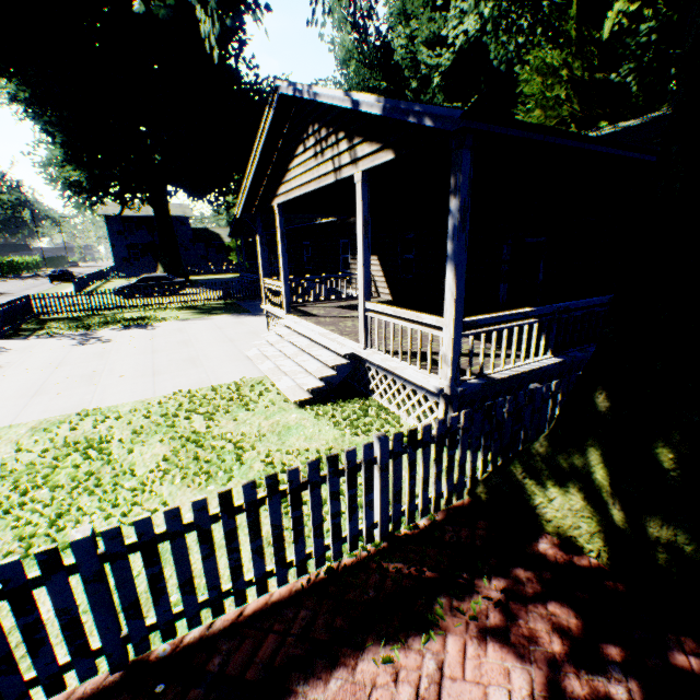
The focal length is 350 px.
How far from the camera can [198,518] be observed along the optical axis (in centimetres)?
278

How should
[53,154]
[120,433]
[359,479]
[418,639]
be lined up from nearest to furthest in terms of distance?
1. [418,639]
2. [359,479]
3. [120,433]
4. [53,154]

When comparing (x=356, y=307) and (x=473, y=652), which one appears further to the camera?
(x=356, y=307)

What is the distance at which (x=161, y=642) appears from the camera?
2.95 m

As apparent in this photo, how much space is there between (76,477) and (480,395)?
632 centimetres

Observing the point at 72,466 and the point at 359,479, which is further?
the point at 72,466

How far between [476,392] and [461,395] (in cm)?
34

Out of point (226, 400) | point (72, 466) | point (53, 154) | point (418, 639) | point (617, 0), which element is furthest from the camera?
point (53, 154)

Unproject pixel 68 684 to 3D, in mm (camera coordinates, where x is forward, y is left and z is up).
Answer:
(2686, 2161, -2564)

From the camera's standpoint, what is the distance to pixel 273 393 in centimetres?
802

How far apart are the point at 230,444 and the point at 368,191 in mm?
5209

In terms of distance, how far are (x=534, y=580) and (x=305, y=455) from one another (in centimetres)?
335

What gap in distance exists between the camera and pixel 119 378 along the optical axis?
9203 mm

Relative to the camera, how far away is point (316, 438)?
6.07 m

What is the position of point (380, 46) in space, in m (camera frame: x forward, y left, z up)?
(42.59, -3.66, 36.94)

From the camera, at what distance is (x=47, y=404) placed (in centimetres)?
777

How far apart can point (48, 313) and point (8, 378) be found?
11.5 metres

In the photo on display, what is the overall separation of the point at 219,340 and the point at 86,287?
95.4 feet

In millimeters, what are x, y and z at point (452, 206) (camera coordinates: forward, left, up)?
(4684, -1368, 1925)

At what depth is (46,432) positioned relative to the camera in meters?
6.46

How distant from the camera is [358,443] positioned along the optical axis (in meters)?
5.87

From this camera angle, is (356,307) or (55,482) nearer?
(55,482)

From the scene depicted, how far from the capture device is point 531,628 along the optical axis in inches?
117
